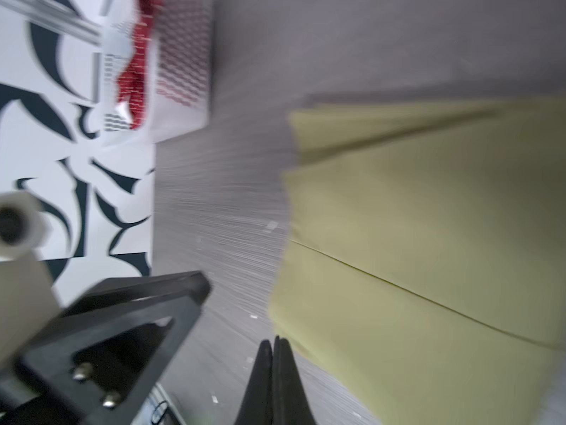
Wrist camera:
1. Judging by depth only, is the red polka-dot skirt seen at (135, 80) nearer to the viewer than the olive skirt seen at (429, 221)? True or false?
false
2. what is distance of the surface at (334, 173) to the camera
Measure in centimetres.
Maybe 23.3 centimetres.
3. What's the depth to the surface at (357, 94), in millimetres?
Around 219 millimetres.
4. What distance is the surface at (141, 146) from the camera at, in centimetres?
The depth is 61.9 centimetres.
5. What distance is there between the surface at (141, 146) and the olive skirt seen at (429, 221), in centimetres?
roughly 67.4 centimetres
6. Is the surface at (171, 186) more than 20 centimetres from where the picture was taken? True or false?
true
